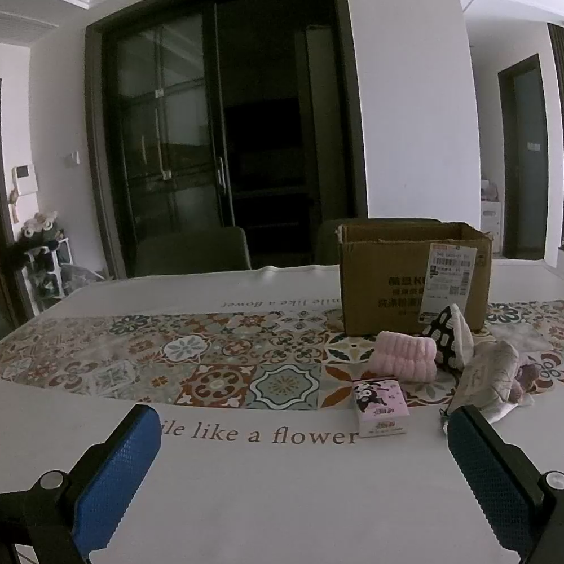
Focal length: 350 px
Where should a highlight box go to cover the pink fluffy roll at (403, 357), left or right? right
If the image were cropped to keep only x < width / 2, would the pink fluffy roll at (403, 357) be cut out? yes
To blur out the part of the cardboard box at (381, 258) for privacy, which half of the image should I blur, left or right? right
